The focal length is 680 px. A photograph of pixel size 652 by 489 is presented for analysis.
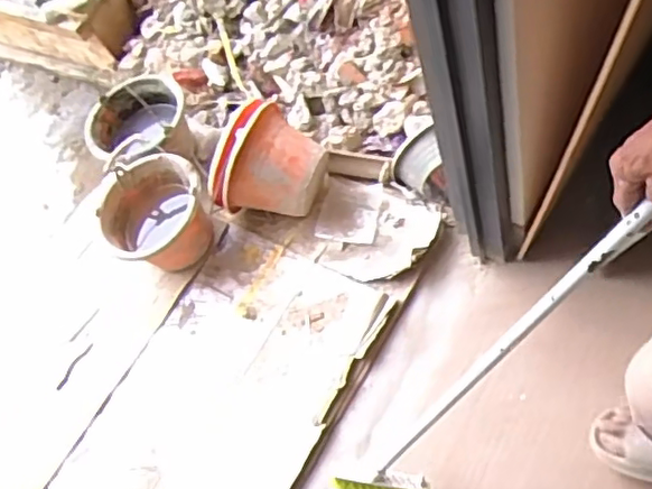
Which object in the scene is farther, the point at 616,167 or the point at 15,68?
the point at 15,68

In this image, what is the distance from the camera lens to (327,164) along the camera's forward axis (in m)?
1.519

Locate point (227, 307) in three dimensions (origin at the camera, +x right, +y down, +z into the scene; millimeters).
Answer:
(-210, 135, 1447)

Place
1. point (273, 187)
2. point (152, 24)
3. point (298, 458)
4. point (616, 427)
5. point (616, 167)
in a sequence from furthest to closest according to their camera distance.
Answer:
point (152, 24), point (273, 187), point (298, 458), point (616, 427), point (616, 167)

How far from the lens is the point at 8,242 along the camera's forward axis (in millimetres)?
1932

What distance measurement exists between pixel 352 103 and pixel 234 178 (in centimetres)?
35.6

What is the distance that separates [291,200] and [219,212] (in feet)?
0.635

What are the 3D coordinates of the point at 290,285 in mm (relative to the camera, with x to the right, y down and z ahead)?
(-75, 86, 1430)

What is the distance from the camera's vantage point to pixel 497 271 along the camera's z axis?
1302mm

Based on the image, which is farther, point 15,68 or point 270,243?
point 15,68

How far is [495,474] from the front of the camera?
1.135 m

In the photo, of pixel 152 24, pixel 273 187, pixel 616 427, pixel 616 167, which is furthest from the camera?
pixel 152 24

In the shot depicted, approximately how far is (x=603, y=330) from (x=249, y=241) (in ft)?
2.472

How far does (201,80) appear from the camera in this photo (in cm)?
178.8

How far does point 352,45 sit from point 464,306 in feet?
2.241

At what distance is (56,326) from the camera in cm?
154.6

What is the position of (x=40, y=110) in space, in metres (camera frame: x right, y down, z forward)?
(-0.910, -0.427, 2.159)

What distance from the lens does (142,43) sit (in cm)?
187.7

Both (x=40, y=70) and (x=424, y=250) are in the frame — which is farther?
(x=40, y=70)

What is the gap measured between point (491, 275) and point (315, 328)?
1.195 feet

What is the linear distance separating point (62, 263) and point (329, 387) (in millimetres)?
806

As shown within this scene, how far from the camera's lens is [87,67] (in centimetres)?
209.6

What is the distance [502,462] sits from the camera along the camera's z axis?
114.4 cm
